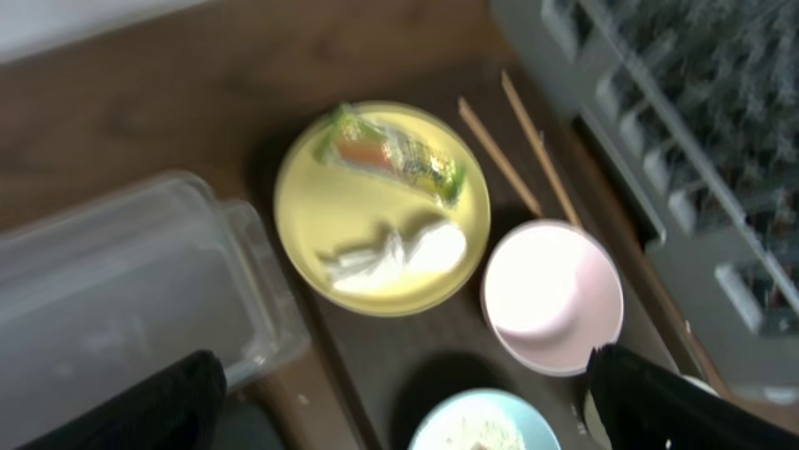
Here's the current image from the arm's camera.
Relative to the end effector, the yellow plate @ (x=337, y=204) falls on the left.
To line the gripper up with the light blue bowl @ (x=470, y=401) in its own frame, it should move 53 millimeters right and 190 millimeters down.
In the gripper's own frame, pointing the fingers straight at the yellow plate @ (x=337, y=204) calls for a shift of 58 millimeters left and 71 millimeters down.
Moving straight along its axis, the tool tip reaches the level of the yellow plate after 265 millimeters.
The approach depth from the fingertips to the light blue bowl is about 152 millimeters.
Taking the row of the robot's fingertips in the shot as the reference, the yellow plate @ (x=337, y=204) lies above it.
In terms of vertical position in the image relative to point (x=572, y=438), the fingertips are further up.
